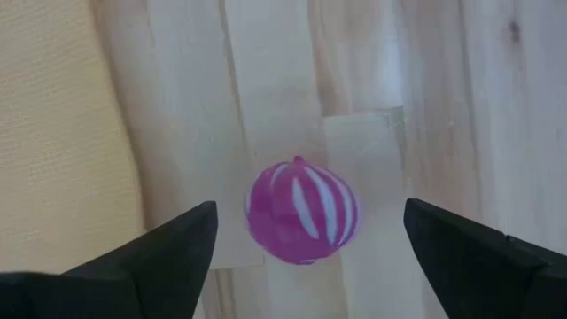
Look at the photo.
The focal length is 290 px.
Question: For this image, determine the depth of pixel 397,164. Report lengths in mm. Use a full sentence.
Answer: Pixel 397,164 appears at a camera distance of 157 millimeters.

Question: Compute the depth of pixel 36,61 in camera coordinates. Report lengths in mm. Use a full sentence.
Answer: The z-distance from the camera to pixel 36,61 is 156 millimeters.

Question: What distance is there between pixel 36,61 and pixel 113,112 in mm? Tell me briefly.
Answer: Straight-line distance, pixel 36,61 to pixel 113,112: 51 millimeters.

Question: Tell me the distance between the camera and pixel 85,164. Report lengths in mm. Use a full sentence.
Answer: Relative to the camera, pixel 85,164 sits at a depth of 158 millimeters.

Question: What's the z-distance of pixel 113,112 from the camera in mm? Use a full sentence.
Answer: In camera coordinates, pixel 113,112 has a depth of 155 millimeters.

Question: Pixel 85,164 is how far from pixel 267,137 in mm? Use a full sentence.
Answer: The vector from pixel 267,137 to pixel 85,164 has a length of 101 millimeters.

Question: Does pixel 267,137 sit beyond the 300 millimeters mark from the camera? Yes or no?
Answer: no

Question: How far is it from pixel 457,124 over to pixel 397,164 in mm? Use a full sentence.
Answer: The direct distance between pixel 457,124 and pixel 397,164 works out to 37 millimeters.

